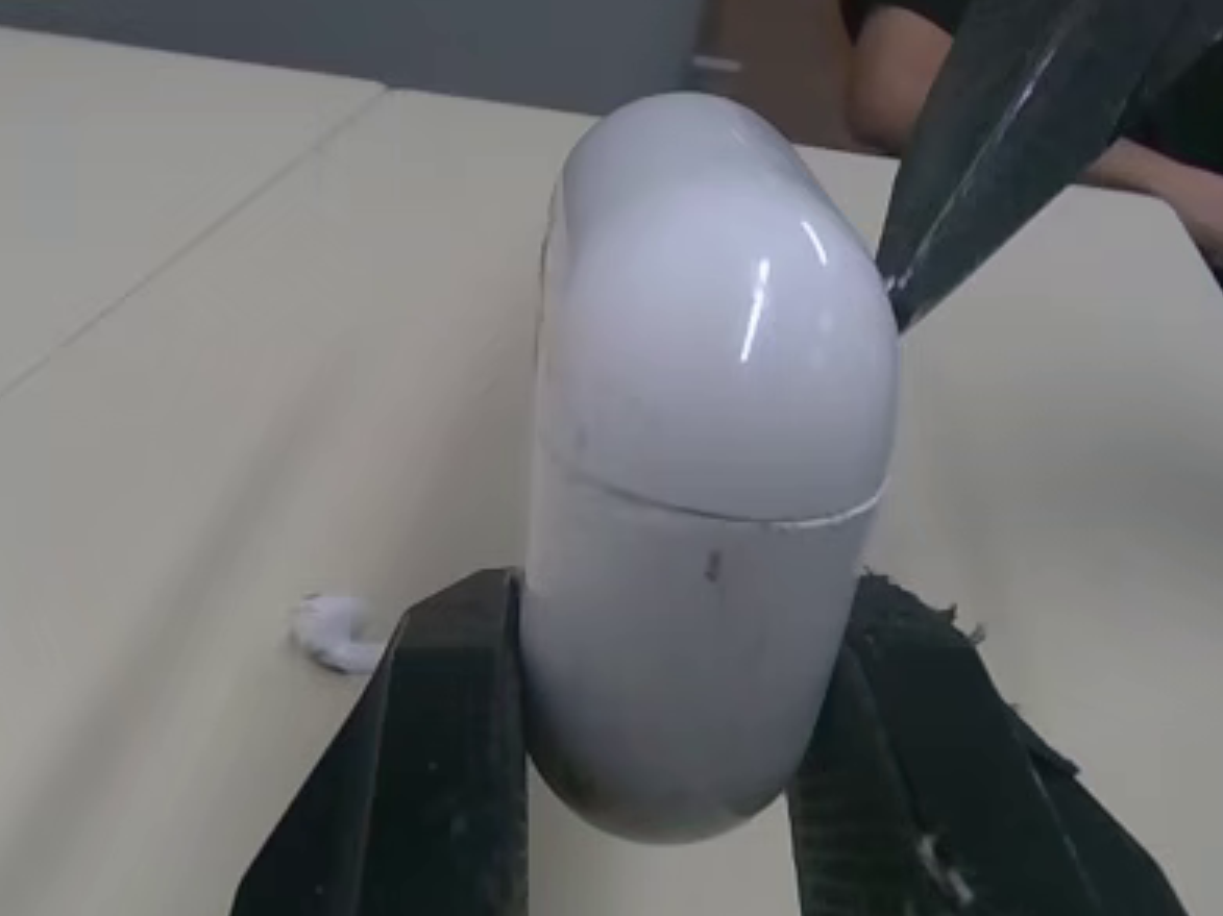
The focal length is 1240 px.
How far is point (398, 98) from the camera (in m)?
0.609
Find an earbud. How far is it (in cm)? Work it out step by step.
Pixel: (336, 633)
Edge pixels: (336, 595), (336, 673)
Size in pixels = 673 - 595 = 78 px
Physical size ~ 1.8 cm
Distance from the camera = focal length * physical size / size in pixels = 1240 * 1.8 / 78 = 28.6 cm
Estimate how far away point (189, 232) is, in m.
0.456
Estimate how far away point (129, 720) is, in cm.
24.9
